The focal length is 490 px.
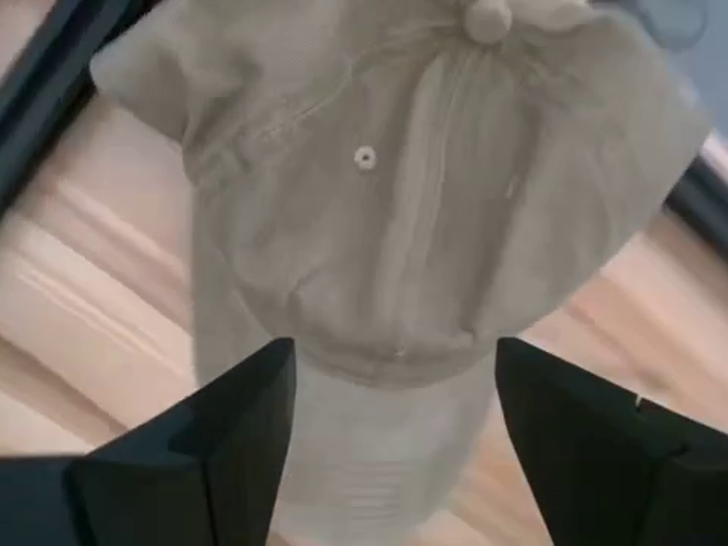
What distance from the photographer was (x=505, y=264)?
0.532 ft

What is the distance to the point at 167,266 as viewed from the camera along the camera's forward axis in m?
0.21

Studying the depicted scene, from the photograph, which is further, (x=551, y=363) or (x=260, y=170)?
(x=260, y=170)

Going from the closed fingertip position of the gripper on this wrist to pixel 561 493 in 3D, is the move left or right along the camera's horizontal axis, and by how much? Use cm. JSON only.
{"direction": "right", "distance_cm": 2.4}

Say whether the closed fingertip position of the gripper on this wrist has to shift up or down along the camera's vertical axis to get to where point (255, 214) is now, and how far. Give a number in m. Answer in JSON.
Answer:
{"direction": "up", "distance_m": 0.039}

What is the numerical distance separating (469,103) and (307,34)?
5.8 centimetres

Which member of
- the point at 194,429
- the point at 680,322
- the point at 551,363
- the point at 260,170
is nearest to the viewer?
the point at 194,429

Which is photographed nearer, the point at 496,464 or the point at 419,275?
the point at 419,275

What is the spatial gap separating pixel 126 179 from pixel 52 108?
0.118 feet

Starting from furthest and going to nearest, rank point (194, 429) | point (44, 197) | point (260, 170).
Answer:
point (44, 197) → point (260, 170) → point (194, 429)

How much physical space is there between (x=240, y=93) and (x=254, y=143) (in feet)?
0.05

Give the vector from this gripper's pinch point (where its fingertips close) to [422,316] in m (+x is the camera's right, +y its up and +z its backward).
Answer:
(0.011, 0.006, -0.054)

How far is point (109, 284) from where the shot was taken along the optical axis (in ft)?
0.67

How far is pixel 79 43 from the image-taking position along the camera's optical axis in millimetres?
173

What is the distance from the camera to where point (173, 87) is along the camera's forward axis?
0.505 feet

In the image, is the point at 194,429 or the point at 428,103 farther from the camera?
the point at 428,103

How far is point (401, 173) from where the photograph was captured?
0.542 feet

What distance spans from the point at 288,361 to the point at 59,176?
157mm

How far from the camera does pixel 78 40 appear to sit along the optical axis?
0.17m

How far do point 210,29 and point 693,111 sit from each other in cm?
15.9

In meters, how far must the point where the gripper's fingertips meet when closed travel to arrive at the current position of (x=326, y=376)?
0.07

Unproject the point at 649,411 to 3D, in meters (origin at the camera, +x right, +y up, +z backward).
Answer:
(0.041, -0.020, -0.070)

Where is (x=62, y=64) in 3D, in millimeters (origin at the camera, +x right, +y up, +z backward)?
(-108, 75, -173)

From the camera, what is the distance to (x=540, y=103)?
0.17 meters

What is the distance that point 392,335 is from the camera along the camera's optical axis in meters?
0.16

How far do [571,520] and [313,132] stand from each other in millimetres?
125

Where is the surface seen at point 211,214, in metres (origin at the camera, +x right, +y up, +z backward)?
(-0.050, 0.019, -0.161)
